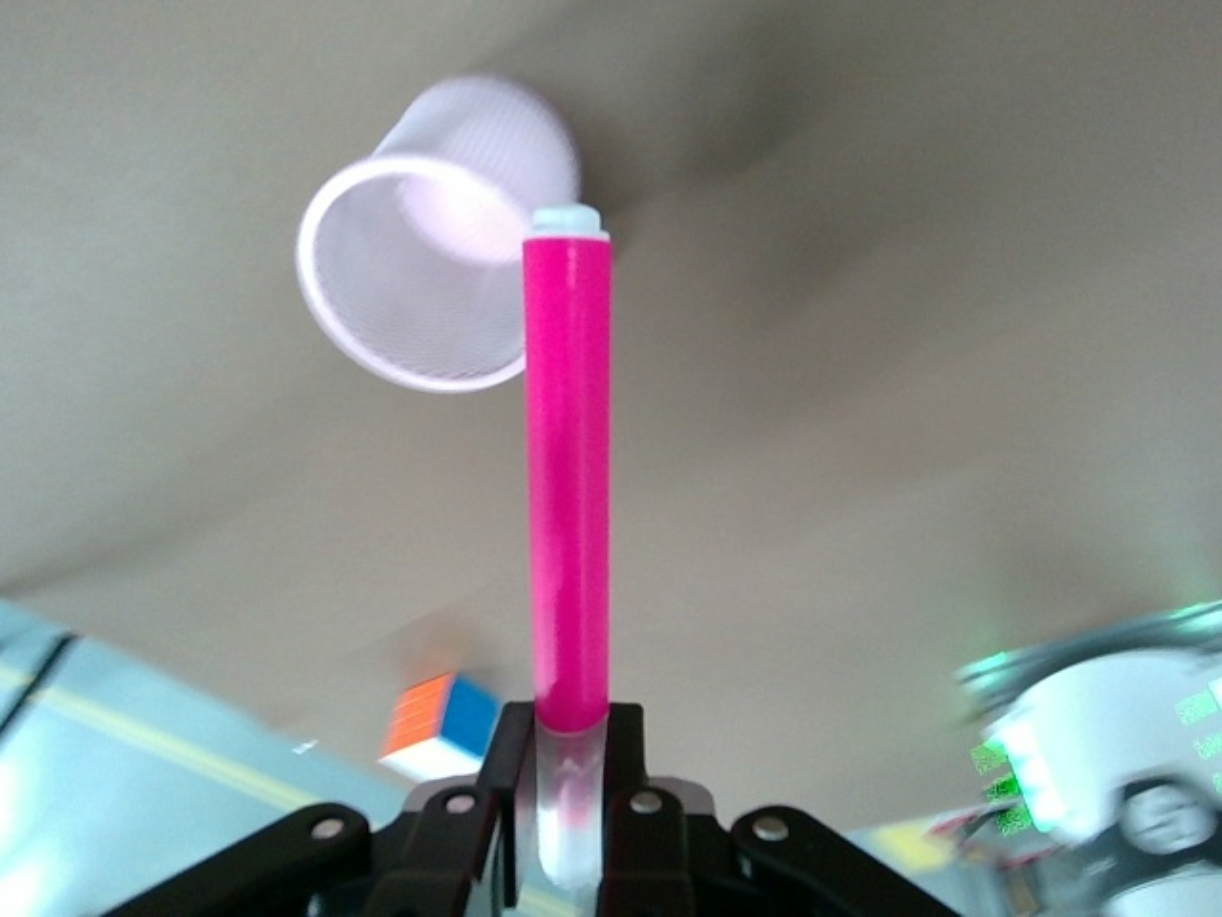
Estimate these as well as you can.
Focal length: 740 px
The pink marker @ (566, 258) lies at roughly 11 cm from the camera.
